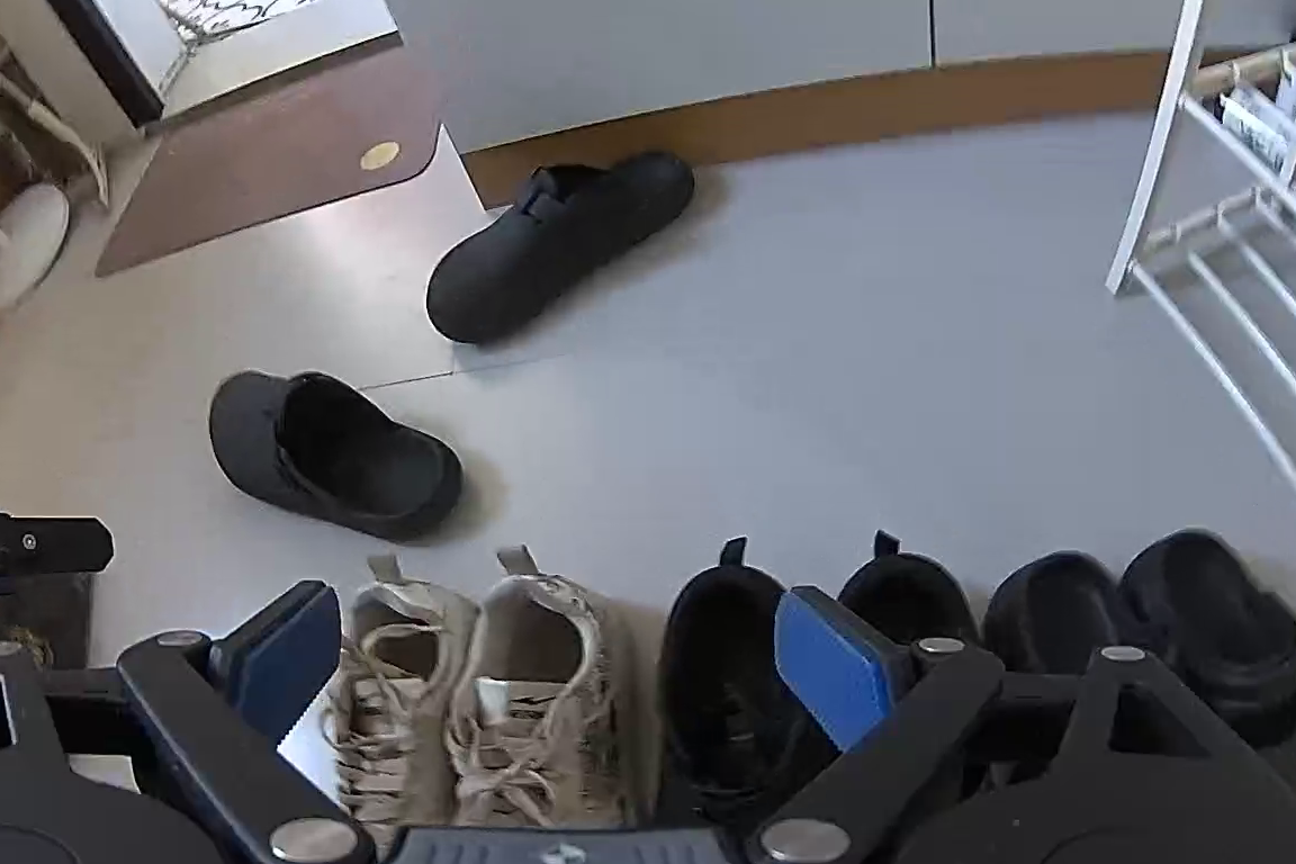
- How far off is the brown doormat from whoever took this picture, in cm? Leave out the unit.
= 114.5
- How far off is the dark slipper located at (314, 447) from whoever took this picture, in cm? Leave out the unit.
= 71.6
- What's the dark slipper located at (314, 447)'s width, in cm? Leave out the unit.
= 11.7
